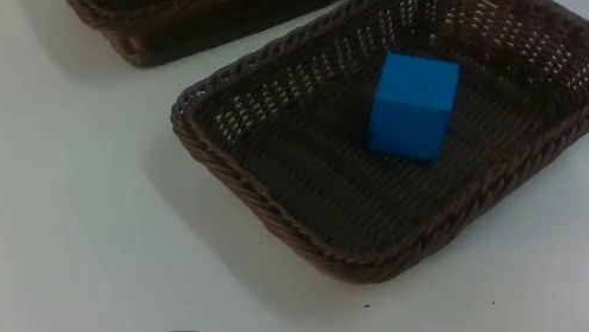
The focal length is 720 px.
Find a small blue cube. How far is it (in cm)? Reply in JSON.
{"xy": [414, 98], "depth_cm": 48.0}
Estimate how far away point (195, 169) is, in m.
0.533
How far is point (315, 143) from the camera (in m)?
0.527
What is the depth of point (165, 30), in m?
0.568
